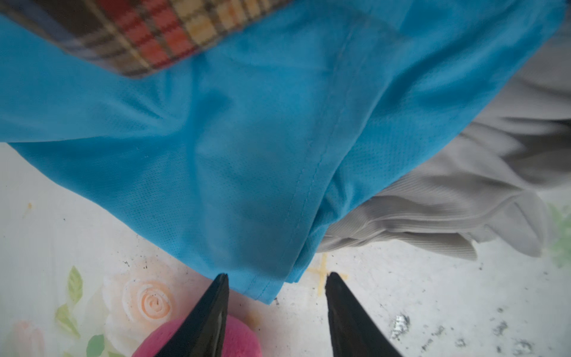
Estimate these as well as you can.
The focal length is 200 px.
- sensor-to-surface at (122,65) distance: 0.07 m.
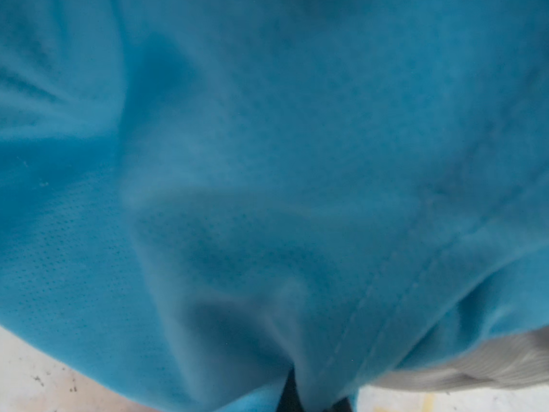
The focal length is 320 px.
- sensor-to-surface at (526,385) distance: 0.09 m.
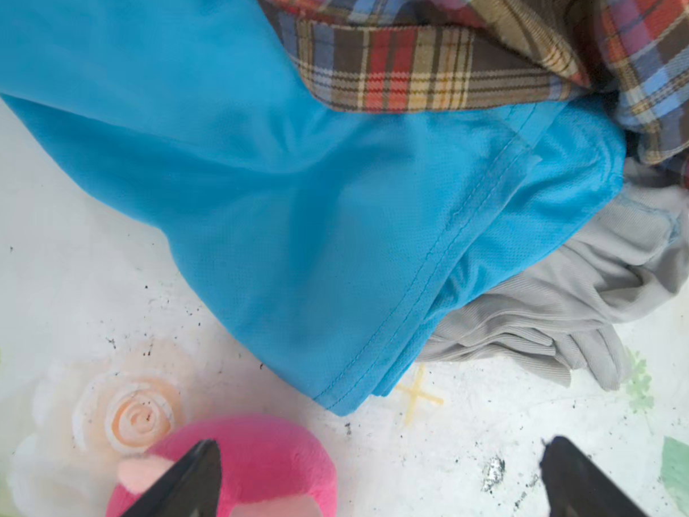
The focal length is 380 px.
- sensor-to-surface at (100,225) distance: 0.22 m.
